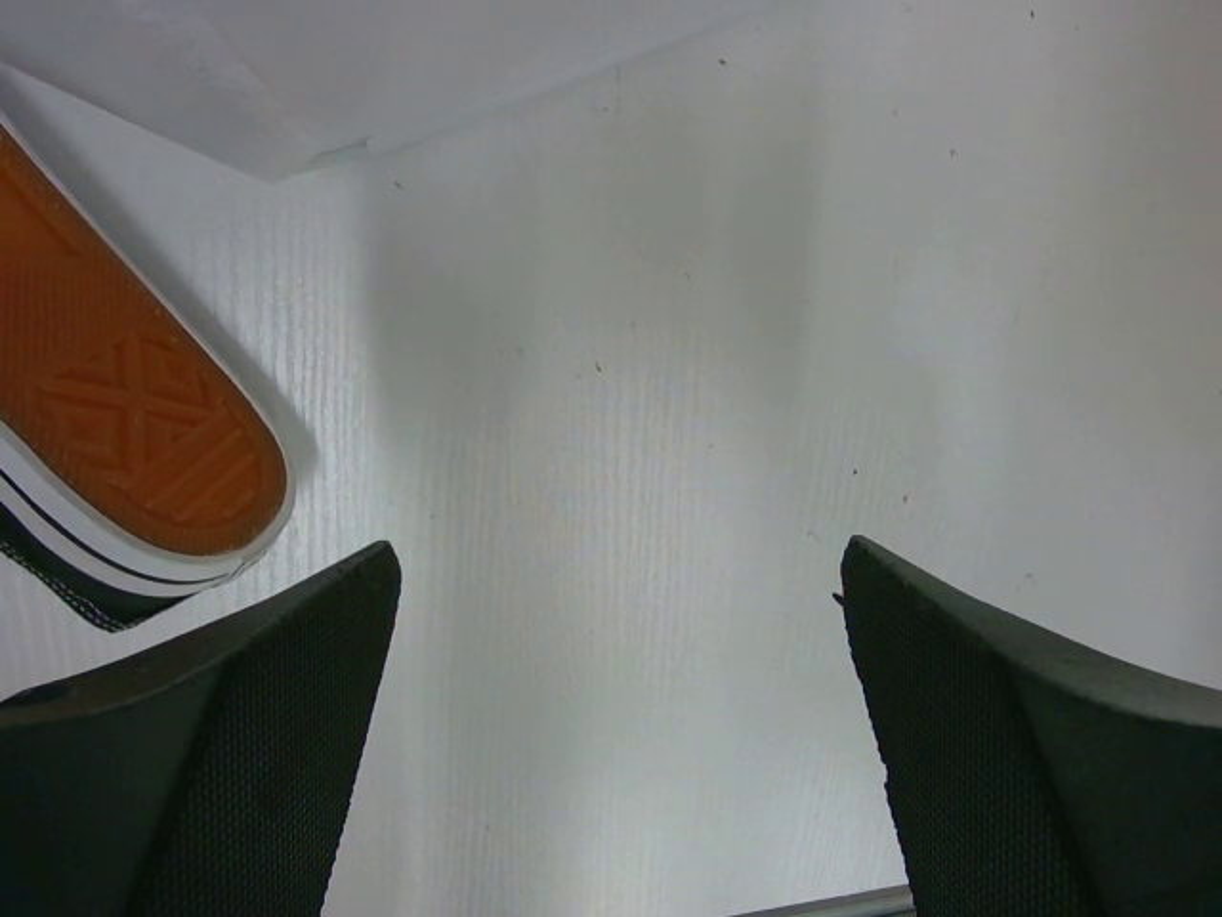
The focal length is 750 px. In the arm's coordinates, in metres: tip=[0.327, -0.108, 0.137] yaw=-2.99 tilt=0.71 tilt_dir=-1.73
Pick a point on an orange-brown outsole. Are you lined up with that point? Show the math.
Orange-brown outsole: pixel (111, 392)
Going straight down, the gripper lands at: (526, 442)
Offset right in the image ≈ -0.112 m
Offset up in the image ≈ 0.027 m
Image right, in the arm's axes = (cos(yaw), sin(yaw)) = (cos(-2.99), sin(-2.99)) = (-0.989, -0.151)
Image up, in the arm's axes = (-sin(yaw), cos(yaw)) = (0.151, -0.989)
Move = offset right × image right + offset up × image up = -0.112 × (-0.989, -0.151) + 0.027 × (0.151, -0.989) = (0.115, -0.010) m
New position = tip + move = (0.327, -0.108) + (0.115, -0.010) = (0.442, -0.118) m
Length of the move = √(0.115² + (-0.010)²) = 0.115 m
Lined up (within 0.02 m)? 0.115 ≥ 0.02, so no
